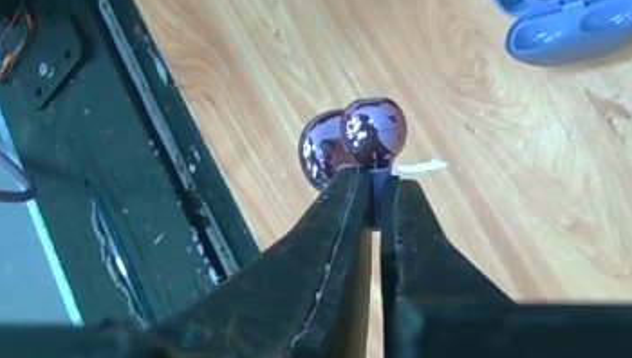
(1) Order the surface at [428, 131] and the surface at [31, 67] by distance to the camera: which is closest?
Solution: The surface at [428, 131]
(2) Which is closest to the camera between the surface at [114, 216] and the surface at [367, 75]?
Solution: The surface at [367, 75]
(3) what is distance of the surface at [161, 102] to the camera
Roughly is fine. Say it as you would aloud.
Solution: Fifty centimetres
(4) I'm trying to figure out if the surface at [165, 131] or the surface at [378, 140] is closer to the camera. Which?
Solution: The surface at [378, 140]
